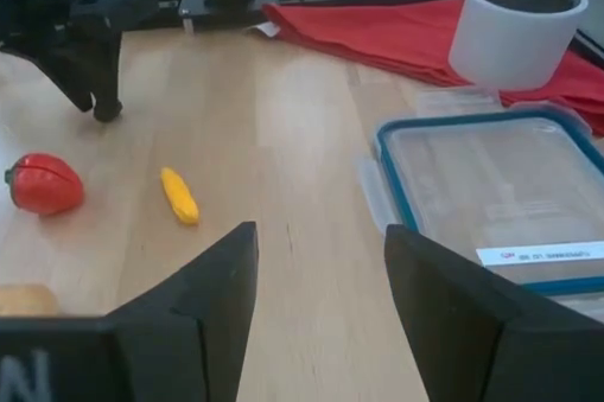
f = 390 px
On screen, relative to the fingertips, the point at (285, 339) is lower.
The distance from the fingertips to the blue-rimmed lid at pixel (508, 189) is 23 cm.
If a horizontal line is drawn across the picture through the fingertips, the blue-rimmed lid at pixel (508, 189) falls above it.
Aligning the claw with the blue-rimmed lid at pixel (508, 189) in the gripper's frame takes 15 cm right and 5 cm down.
